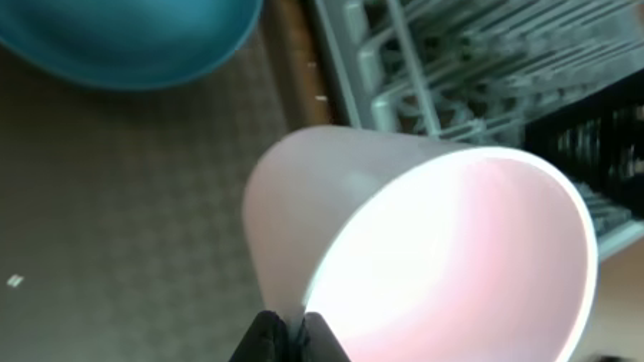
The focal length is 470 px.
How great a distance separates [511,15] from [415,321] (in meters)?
0.486

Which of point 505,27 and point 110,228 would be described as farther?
point 505,27

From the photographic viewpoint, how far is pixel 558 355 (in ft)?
0.378

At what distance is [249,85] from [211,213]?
4.22 inches

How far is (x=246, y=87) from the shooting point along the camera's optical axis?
1.174 ft

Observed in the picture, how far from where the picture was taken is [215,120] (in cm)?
33.7

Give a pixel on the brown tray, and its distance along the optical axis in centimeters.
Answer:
[16, 281], 24.9 centimeters

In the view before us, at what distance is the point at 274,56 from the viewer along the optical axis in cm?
37.7

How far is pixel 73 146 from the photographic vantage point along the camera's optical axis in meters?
0.279

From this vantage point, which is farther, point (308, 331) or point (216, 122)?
point (216, 122)

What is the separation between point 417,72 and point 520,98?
0.262 m

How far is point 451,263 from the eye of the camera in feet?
0.455

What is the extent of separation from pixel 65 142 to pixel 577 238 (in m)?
0.277

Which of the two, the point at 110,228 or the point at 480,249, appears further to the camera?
the point at 110,228

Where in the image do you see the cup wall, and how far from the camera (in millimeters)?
(397, 228), 146 millimeters

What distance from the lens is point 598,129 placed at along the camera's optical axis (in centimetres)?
21.3

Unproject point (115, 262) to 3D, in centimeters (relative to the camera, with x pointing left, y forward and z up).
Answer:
(12.9, 28.1, -5.1)

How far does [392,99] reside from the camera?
0.344 m

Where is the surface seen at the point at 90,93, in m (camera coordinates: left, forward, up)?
(0.152, 0.291, 0.057)
